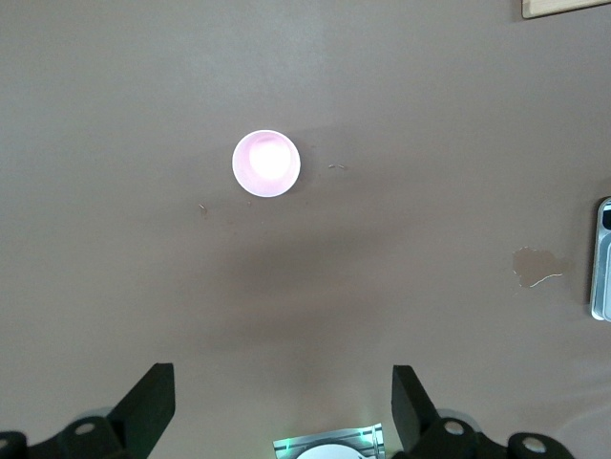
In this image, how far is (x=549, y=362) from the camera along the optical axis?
2.085ft

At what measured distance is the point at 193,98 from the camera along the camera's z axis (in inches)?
18.36

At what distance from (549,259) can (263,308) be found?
1.479 feet

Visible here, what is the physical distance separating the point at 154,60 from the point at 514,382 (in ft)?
2.463

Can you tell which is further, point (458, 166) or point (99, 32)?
point (458, 166)

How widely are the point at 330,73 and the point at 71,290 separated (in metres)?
0.479

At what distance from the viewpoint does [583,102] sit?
0.497m

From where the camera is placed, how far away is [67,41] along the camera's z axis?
1.434 ft

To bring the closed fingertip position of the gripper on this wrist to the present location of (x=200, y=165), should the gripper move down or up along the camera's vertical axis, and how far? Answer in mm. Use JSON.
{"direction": "up", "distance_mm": 153}

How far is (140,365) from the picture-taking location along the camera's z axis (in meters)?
0.588

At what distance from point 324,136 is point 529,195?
31.3 cm

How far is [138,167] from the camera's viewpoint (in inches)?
19.29

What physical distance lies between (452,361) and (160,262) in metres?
0.497

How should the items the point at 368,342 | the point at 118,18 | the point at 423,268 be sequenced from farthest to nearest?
the point at 368,342, the point at 423,268, the point at 118,18

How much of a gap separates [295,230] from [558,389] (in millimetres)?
560

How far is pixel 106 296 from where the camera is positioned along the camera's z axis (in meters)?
0.547

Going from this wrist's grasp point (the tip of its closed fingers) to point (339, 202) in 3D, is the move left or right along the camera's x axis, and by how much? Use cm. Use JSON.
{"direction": "right", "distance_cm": 5.4}

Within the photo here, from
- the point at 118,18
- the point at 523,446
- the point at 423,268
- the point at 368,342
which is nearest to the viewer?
the point at 523,446

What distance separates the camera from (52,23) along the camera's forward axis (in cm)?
43.0

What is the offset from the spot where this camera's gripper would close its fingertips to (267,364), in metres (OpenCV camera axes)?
(-0.056, 0.151, 0.438)

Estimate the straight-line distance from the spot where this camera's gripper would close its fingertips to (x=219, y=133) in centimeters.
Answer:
38.7

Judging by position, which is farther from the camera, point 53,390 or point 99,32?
point 53,390

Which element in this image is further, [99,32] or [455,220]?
[455,220]

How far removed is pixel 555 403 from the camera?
2.183 ft

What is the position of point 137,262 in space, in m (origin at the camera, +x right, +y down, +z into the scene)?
(-0.247, 0.042, 0.533)

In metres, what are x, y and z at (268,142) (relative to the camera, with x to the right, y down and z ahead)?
(-0.051, -0.117, 0.474)

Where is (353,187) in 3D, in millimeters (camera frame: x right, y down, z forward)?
(63, -64, 516)
